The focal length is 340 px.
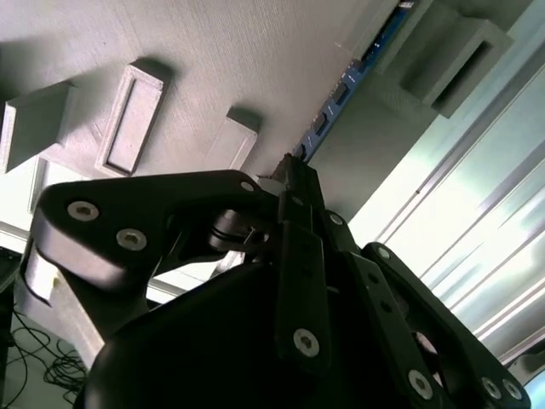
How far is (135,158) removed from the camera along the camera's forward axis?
0.550 feet

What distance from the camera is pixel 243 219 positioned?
10.6cm

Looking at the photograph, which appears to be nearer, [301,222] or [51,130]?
[301,222]

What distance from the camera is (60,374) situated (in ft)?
5.174

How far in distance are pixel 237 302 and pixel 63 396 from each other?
2.116 m

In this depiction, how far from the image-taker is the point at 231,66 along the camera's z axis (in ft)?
0.501

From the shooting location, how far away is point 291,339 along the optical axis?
6.4 centimetres

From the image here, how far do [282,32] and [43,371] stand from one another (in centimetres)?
198.0

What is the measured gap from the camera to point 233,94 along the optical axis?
0.159 metres

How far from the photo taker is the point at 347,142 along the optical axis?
0.566 ft

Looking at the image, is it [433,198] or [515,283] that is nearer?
[433,198]

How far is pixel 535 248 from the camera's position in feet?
0.697

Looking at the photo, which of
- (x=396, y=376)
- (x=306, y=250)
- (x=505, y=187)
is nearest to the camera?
(x=396, y=376)

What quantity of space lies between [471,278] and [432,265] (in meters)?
0.031

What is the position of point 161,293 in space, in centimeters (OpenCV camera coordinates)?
(-7.9, 6.5, 24.1)

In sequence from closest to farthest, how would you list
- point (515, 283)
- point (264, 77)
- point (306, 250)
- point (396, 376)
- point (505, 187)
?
point (396, 376)
point (306, 250)
point (264, 77)
point (505, 187)
point (515, 283)

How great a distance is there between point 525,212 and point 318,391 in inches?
7.89

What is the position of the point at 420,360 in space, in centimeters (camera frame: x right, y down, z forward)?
(3.2, 3.4, 7.2)

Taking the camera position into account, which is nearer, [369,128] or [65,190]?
[65,190]

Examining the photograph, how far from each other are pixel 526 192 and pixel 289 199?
0.526ft

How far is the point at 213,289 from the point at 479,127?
0.166 meters

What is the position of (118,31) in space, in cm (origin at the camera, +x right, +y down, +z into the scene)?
(-6.7, -7.5, 14.6)

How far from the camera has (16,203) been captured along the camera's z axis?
20.2cm
